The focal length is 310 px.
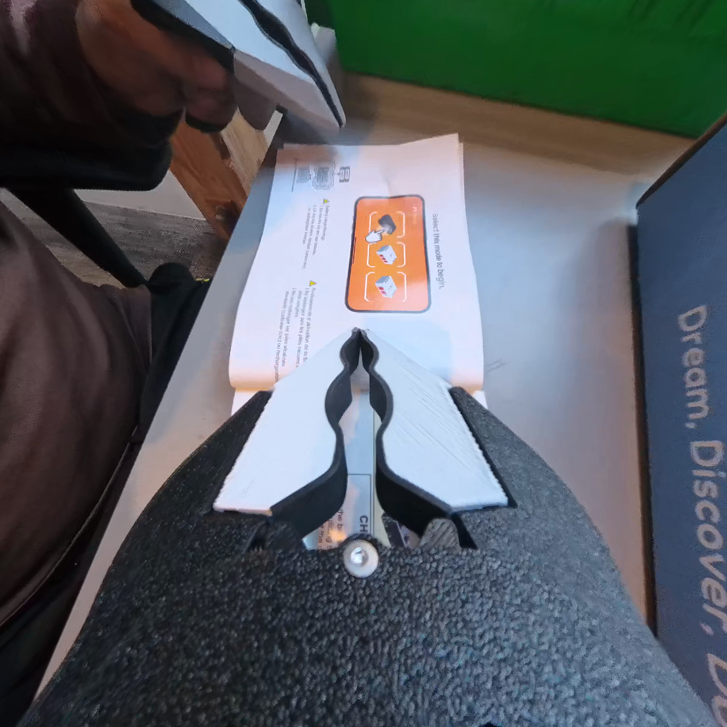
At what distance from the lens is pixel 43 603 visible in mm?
209

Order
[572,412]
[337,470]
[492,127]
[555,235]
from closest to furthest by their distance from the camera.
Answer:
[337,470]
[572,412]
[555,235]
[492,127]

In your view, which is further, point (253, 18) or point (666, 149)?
point (666, 149)

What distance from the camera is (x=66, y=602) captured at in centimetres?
21.2

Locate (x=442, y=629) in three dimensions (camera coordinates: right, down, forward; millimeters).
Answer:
(11, 38, 44)

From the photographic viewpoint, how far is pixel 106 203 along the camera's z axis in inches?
43.71

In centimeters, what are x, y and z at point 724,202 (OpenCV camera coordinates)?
(15.1, -6.7, 12.7)

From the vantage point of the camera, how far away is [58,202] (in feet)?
1.162

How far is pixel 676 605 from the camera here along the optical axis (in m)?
0.119

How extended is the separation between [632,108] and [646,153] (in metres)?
0.030

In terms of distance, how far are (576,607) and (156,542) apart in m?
0.072

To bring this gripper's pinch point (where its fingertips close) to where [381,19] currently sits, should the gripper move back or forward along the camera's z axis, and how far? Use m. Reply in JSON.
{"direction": "forward", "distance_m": 0.048}

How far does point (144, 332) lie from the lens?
0.942 feet

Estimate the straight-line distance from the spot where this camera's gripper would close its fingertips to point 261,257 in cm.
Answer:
9.3

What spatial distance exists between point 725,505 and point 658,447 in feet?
0.110

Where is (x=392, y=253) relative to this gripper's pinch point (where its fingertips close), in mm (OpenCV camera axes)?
(18, -54, 35)

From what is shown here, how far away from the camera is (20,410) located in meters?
0.184

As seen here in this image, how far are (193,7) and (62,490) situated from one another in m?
0.300

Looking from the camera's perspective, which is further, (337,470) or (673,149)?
(673,149)

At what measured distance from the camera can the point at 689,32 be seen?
0.160 metres

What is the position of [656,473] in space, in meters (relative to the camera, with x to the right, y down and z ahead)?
(0.133, 0.050, 0.139)

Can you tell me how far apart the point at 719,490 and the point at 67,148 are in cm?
47.2

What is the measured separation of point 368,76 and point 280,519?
0.310 meters

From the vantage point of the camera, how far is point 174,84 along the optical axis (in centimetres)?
20.6

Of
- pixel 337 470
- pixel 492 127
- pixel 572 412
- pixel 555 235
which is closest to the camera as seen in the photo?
pixel 337 470

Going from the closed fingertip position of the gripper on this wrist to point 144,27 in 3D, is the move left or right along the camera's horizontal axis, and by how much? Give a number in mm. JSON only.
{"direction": "left", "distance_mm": 123}

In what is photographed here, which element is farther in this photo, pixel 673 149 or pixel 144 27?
pixel 673 149
